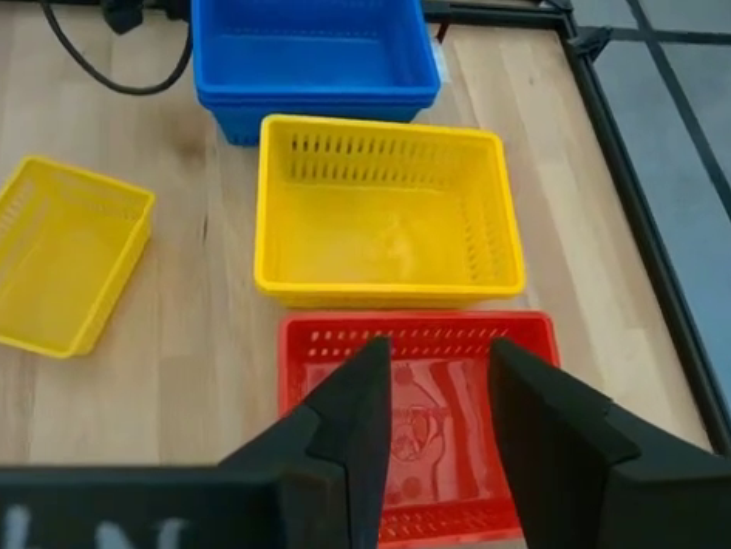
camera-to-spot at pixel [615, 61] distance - 1.87 metres.
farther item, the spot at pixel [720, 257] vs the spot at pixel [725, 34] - The spot at pixel [725, 34].
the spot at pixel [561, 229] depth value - 0.56 metres.
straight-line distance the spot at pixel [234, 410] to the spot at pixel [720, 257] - 1.72 metres.
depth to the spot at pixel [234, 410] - 0.43 metres.
